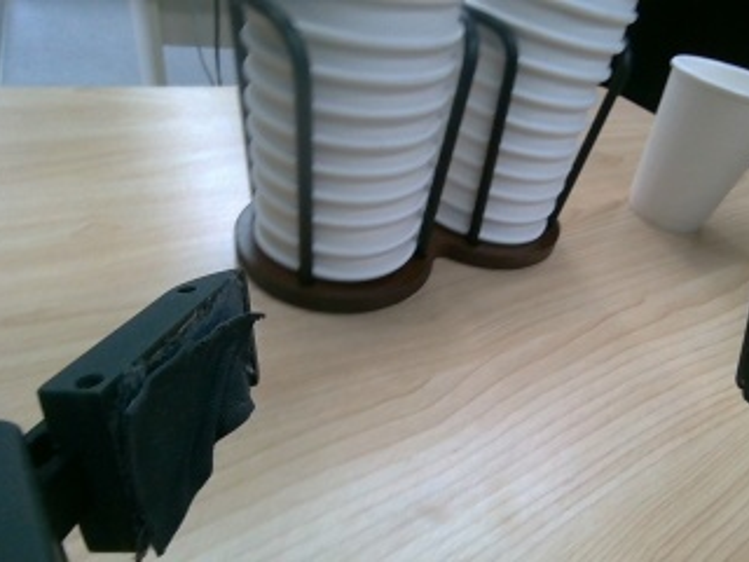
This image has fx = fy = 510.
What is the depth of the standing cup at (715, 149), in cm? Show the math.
Actual size ≈ 12.6 cm
Edge pixels: (689, 232), (741, 69)
Size in pixels = √((741 − 689)² + (232 − 69)²) = 171 px
Distance = focal length × actual size ÷ size in pixels = 510 × 12.6 ÷ 171 = 37.6 cm
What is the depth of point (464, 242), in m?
0.298
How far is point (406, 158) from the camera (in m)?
0.218
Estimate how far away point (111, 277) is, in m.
0.236
